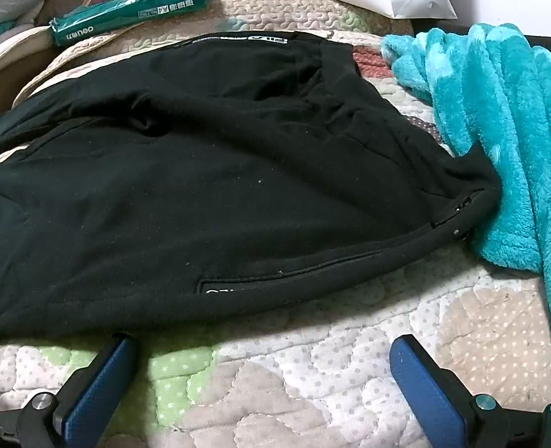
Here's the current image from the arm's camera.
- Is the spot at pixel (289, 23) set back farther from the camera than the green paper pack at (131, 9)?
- yes
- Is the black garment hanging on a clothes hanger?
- No, the black garment is lying spread out flat.
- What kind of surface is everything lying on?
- Everything is lying on a quilted, patchwork-style cover with pale patterned patches.
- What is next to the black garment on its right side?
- A fluffy turquoise fabric item is next to the black garment on its right.
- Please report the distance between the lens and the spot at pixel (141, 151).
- approximately 18.5 cm
